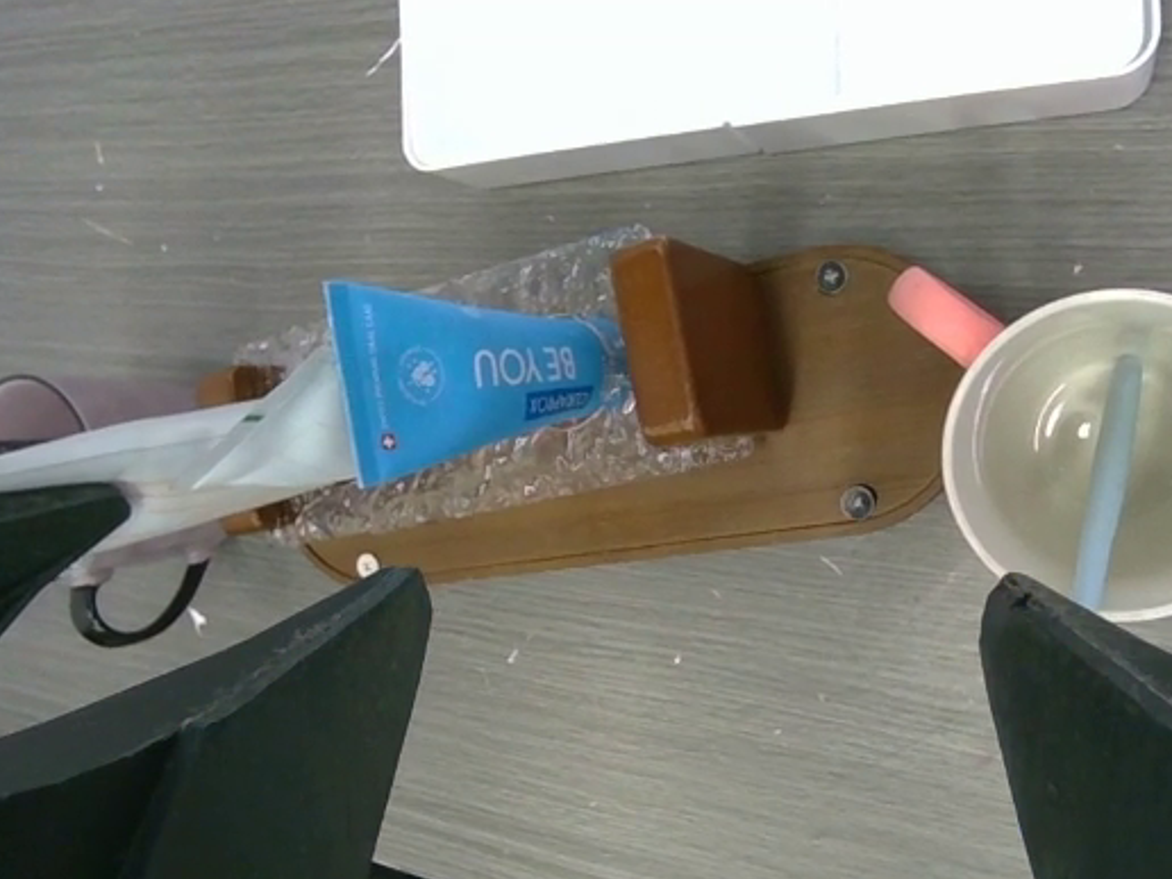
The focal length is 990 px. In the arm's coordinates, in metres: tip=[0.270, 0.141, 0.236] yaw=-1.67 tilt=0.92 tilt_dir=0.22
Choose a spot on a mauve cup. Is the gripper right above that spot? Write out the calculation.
Mauve cup: at (35, 407)
Where the gripper would land: (939, 513)
Gap right in the image ≈ -0.369 m
Gap up in the image ≈ 0.044 m
Image right, in the arm's axes = (cos(yaw), sin(yaw)) = (cos(-1.67), sin(-1.67)) = (-0.099, -0.995)
Image up, in the arm's axes = (-sin(yaw), cos(yaw)) = (0.995, -0.099)
Move = gap right × image right + gap up × image up = -0.369 × (-0.099, -0.995) + 0.044 × (0.995, -0.099) = (0.080, 0.363) m
Goal = tip + move = (0.270, 0.141) + (0.080, 0.363) = (0.350, 0.504) m
Length of the move = √(0.080² + 0.363²) = 0.372 m
Lined up (within 0.02 m)? 0.372 ≥ 0.02, so no
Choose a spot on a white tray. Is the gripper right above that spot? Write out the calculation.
White tray: at (616, 42)
Where the gripper would land: (939, 513)
Gap right in the image ≈ -0.123 m
Gap up in the image ≈ 0.185 m
Image right, in the arm's axes = (cos(yaw), sin(yaw)) = (cos(-1.67), sin(-1.67)) = (-0.099, -0.995)
Image up, in the arm's axes = (-sin(yaw), cos(yaw)) = (0.995, -0.099)
Move = gap right × image right + gap up × image up = -0.123 × (-0.099, -0.995) + 0.185 × (0.995, -0.099) = (0.196, 0.104) m
Goal = tip + move = (0.270, 0.141) + (0.196, 0.104) = (0.466, 0.245) m
Length of the move = √(0.196² + 0.104²) = 0.222 m
Lined up (within 0.02 m)? 0.222 ≥ 0.02, so no
